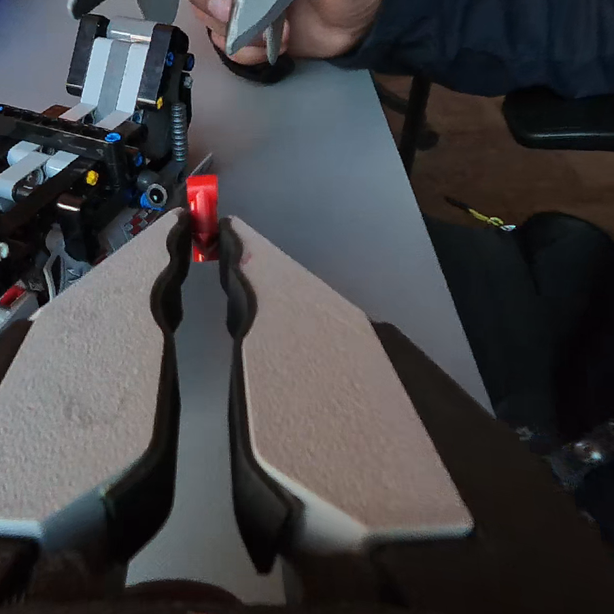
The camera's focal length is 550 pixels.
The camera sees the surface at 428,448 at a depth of 7.9 cm.
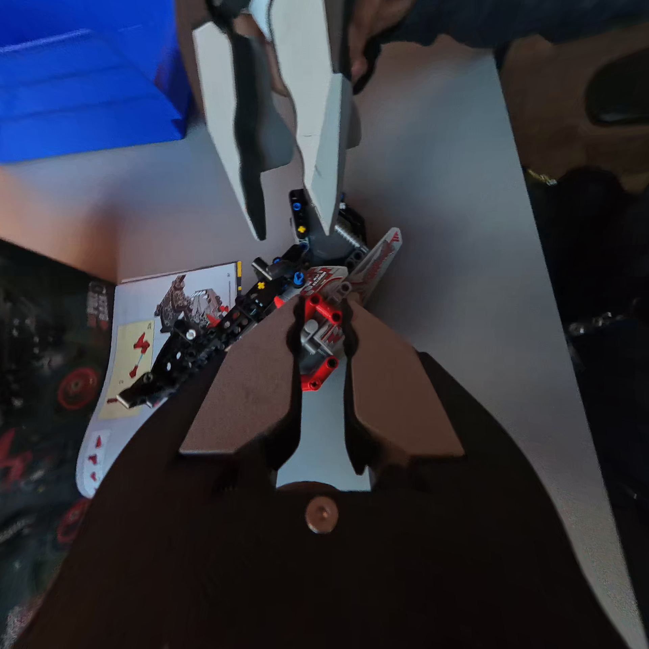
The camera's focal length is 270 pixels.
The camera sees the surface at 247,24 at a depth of 14.3 cm.
